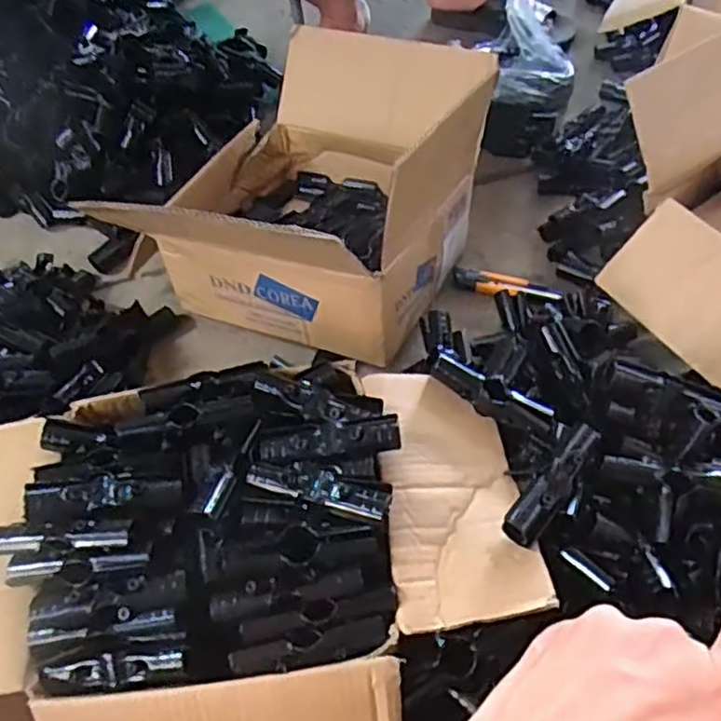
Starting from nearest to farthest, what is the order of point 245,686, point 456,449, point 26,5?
point 245,686, point 456,449, point 26,5

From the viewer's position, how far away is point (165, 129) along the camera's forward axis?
1.063m

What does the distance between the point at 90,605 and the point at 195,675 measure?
4.08 inches

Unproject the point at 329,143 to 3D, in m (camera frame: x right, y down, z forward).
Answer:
(-0.045, -0.314, 1.008)

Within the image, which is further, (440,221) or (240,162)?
(240,162)

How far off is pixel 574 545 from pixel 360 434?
21.8 centimetres

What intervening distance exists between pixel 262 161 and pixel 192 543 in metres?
0.615

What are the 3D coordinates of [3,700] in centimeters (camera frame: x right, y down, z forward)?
(-29.2, 27.8, 56.8)

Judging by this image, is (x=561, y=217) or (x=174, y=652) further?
(x=561, y=217)

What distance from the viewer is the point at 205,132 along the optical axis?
110.3 cm

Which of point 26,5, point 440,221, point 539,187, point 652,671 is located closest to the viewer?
point 652,671

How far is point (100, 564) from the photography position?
58.2cm

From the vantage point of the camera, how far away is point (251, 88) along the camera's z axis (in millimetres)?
1257

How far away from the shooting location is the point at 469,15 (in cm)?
136.5

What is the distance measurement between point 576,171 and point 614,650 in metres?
0.942

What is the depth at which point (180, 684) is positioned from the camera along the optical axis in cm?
57.0

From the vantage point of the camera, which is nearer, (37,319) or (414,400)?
(414,400)

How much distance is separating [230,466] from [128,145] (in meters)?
0.663

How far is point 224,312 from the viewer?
36.10 inches

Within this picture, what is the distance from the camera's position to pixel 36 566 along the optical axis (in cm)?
59.7

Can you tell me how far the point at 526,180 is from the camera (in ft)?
3.728

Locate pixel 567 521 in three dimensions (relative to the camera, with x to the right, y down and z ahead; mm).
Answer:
(189, 146, 633)

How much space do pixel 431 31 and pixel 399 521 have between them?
44.20 inches
